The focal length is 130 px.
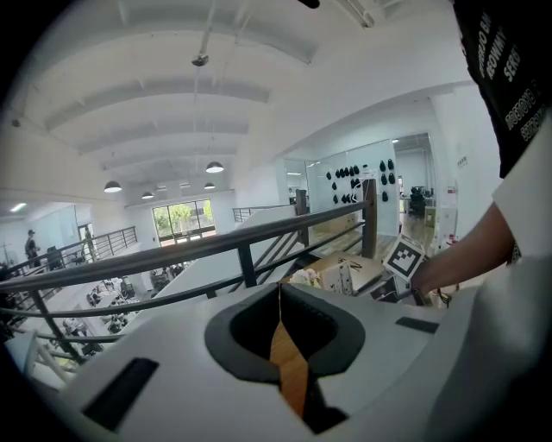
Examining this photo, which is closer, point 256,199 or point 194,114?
point 194,114

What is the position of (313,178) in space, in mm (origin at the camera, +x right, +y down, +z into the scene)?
(1222, -1413, 4259)

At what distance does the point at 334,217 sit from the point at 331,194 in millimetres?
3360

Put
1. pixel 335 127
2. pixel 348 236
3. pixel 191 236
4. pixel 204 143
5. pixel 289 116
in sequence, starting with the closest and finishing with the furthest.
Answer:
pixel 335 127 < pixel 289 116 < pixel 348 236 < pixel 204 143 < pixel 191 236

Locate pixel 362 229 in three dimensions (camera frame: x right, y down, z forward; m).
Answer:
(1.000, 0.113, 1.378)

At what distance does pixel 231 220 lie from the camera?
6.65 m

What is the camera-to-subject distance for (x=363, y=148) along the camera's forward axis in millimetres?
2815

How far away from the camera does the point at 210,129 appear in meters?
3.23

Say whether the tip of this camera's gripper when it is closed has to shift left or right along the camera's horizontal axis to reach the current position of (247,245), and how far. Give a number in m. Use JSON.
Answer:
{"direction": "left", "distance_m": 0.154}

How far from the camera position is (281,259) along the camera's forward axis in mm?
732

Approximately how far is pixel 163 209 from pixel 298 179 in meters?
5.87

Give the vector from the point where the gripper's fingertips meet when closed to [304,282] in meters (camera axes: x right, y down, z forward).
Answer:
(0.102, 0.210, 0.397)

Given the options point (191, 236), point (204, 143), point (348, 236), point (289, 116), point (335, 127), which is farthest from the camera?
point (191, 236)

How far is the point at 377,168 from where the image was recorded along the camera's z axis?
104.63 inches

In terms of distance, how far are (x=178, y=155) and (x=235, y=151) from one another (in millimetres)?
2150

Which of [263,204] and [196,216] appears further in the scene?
[196,216]

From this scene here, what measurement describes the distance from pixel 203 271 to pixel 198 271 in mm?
66

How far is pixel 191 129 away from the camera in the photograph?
9.520 ft

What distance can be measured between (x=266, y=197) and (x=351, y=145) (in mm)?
2892

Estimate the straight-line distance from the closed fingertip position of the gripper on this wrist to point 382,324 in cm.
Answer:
7.9

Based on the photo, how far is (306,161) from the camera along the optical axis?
4150mm

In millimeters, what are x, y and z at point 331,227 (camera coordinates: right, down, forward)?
(1603, 234, 3713)

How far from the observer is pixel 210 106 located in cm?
237.1

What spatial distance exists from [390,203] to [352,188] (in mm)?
1106

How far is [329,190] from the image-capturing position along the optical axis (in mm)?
3979

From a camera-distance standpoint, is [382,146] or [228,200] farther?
[228,200]

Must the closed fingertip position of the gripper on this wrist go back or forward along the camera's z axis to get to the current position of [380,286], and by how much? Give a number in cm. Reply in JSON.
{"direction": "forward", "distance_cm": 10.2}
